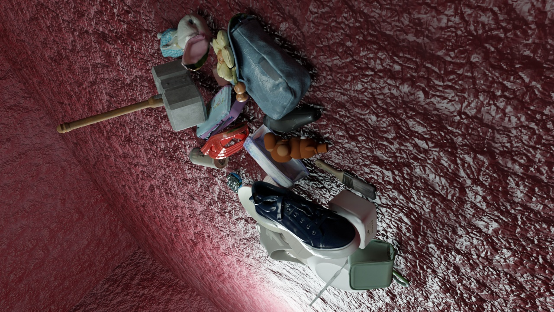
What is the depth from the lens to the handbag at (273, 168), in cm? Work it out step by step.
Edges: (251, 134), (297, 180)
True span parallel to the image plane: about 15.4 cm
Apparent span = sqrt((297 - 251)^2 + (180 - 134)^2) = 65 px
Focal length: about 400 px
Depth = focal length * true span / apparent span = 400 * 15.4 / 65 = 94.8 cm
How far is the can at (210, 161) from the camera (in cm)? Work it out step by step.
Edges: (189, 153), (226, 166)
True span parallel to the image plane: about 11.7 cm
Apparent span = sqrt((226 - 189)^2 + (166 - 153)^2) = 39 px
Depth = focal length * true span / apparent span = 400 * 11.7 / 39 = 120.0 cm
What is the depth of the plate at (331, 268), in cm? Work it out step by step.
Edges: (308, 262), (360, 290)
True span parallel to the image plane: about 16.8 cm
Apparent span = sqrt((360 - 308)^2 + (290 - 262)^2) = 59 px
Depth = focal length * true span / apparent span = 400 * 16.8 / 59 = 113.9 cm
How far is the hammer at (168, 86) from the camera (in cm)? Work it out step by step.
Edges: (57, 131), (196, 86)
True span parallel to the image plane: about 33.6 cm
Apparent span = sqrt((196 - 57)^2 + (131 - 86)^2) = 146 px
Depth = focal length * true span / apparent span = 400 * 33.6 / 146 = 92.1 cm
